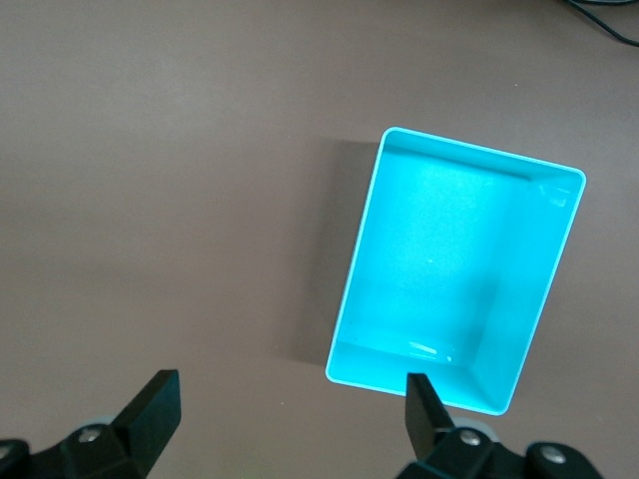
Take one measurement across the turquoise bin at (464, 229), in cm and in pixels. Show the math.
True span ≈ 25.0 cm
Opposite edges: (354, 251), (546, 297)
Span in pixels = √((546 − 354)² + (297 − 251)²) = 197 px
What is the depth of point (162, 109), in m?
0.534
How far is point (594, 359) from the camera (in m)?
0.586
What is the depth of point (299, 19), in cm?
51.0
